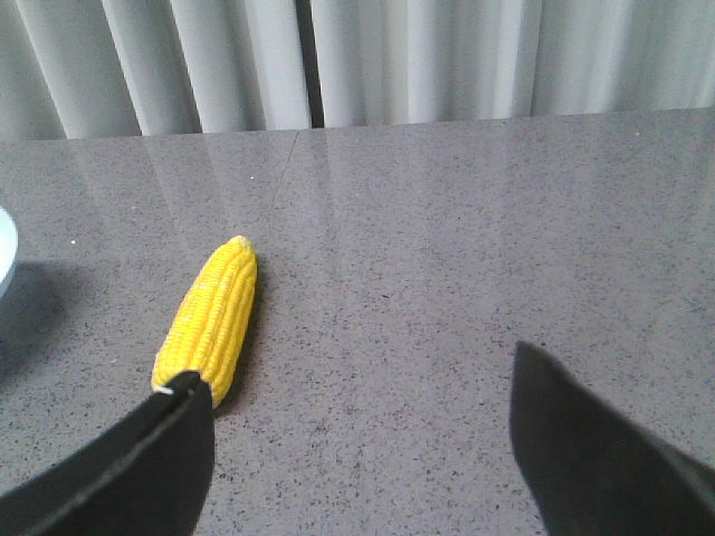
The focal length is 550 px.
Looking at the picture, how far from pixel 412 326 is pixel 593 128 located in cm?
42.7

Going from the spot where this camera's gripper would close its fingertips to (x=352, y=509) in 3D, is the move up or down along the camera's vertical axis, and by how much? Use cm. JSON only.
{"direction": "down", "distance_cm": 10.8}

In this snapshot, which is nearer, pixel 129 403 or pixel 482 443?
pixel 482 443

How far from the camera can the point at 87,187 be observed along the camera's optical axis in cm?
64.9

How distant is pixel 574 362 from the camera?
37.9cm

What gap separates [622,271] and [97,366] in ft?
1.363

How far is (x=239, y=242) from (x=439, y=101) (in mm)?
395

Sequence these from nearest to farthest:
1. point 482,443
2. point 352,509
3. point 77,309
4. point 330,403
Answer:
point 352,509
point 482,443
point 330,403
point 77,309

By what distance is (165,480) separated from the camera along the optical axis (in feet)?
0.299

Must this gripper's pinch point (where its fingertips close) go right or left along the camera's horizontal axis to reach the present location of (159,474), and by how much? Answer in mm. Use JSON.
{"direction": "left", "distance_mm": 34}

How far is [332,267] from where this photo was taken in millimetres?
489

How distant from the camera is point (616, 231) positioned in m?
0.503

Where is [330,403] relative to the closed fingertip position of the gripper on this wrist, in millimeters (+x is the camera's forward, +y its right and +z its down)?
(248, -19, 66)

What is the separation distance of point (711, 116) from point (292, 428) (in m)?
0.658

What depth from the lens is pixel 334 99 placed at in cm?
72.9

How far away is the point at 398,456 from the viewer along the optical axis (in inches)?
12.96

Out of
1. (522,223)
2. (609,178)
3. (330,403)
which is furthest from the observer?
(609,178)

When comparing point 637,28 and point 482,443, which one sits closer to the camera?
point 482,443

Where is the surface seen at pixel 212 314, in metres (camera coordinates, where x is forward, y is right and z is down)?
(0.377, -0.096, 0.041)

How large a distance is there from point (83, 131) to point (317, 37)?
0.361 meters

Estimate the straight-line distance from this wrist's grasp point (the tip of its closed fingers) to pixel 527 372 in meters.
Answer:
0.033

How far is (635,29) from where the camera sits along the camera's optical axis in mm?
679

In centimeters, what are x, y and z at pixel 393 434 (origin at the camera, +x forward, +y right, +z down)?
(34.1, 2.5, 11.1)

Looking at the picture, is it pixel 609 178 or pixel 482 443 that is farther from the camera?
pixel 609 178

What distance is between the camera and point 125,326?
438mm

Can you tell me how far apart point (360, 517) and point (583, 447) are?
0.244m

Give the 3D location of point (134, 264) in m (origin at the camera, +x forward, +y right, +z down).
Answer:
(0.510, -0.202, 0.008)
